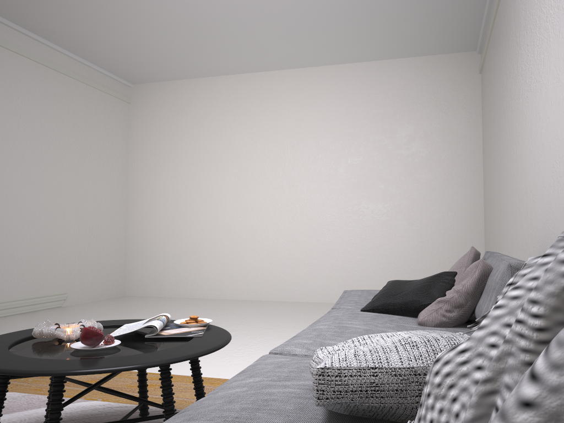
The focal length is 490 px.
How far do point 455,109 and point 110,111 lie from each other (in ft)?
15.7

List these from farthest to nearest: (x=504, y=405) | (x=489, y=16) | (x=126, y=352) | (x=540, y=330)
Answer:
(x=489, y=16)
(x=126, y=352)
(x=540, y=330)
(x=504, y=405)

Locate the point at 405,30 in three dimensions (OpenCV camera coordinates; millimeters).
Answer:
(1184, -2066, 5554)

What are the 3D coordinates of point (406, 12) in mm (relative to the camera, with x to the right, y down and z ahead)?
(1104, -2091, 5126)

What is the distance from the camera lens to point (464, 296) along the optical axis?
6.84 ft

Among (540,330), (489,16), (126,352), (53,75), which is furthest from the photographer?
(53,75)

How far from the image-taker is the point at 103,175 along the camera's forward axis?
687 centimetres

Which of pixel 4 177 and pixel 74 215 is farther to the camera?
pixel 74 215

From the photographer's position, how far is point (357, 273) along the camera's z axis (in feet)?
21.0

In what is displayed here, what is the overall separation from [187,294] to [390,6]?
465cm

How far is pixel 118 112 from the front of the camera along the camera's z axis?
23.6ft

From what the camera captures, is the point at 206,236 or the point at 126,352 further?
the point at 206,236

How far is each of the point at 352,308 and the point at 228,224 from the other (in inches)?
179

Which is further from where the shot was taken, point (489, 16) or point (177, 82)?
point (177, 82)

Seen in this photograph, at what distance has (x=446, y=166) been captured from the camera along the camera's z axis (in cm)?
617

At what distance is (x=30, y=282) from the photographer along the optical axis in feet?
18.4

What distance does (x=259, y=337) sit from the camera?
4.18 m

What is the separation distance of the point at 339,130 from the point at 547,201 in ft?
13.8

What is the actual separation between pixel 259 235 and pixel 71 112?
2919mm

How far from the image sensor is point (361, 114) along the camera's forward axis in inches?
256

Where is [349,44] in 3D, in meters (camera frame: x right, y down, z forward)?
(0.58, -2.04, 5.96)

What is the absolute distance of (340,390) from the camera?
873 millimetres

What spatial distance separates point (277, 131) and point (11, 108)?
126 inches
